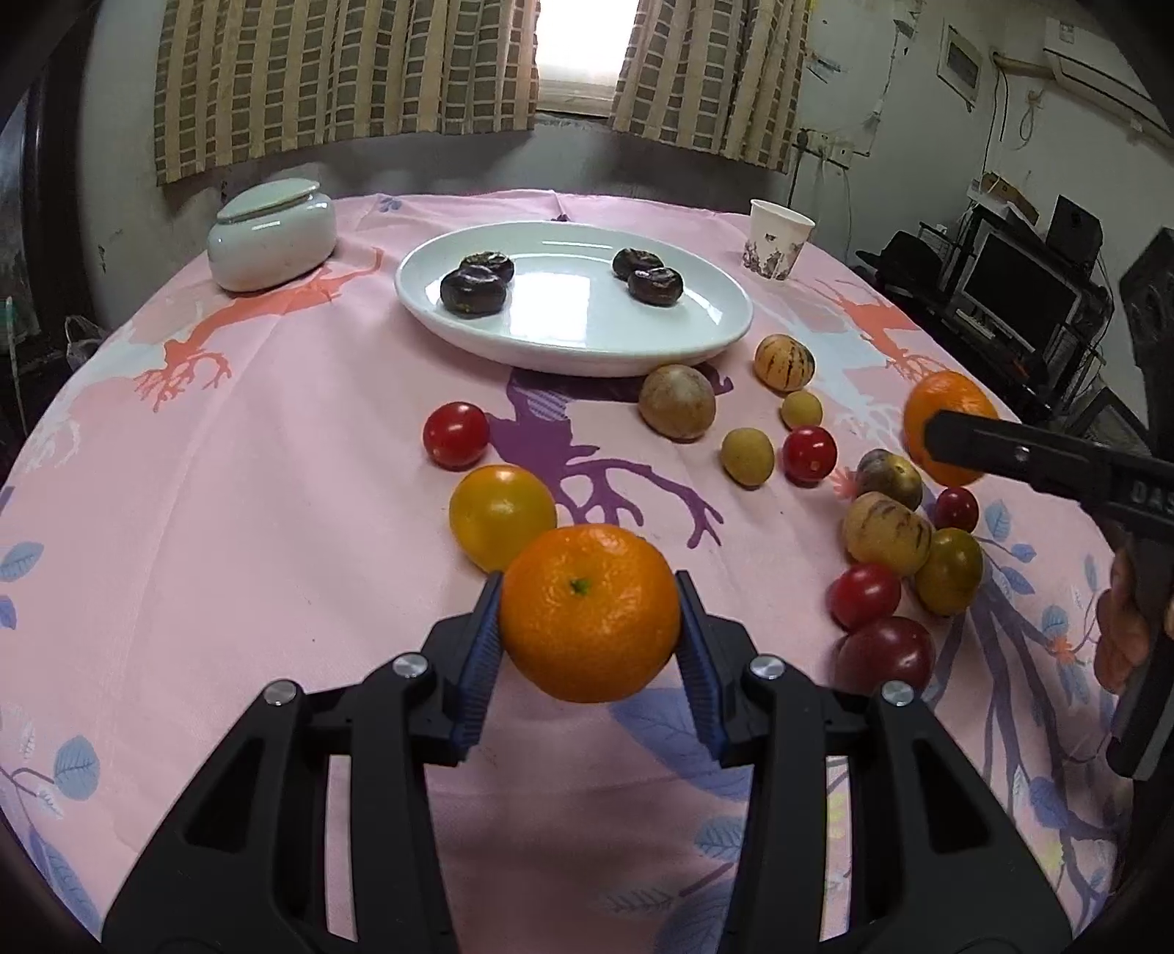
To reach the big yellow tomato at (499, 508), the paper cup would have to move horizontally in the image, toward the left.
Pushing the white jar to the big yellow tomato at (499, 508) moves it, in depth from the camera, closer
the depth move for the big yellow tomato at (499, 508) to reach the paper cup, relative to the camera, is farther
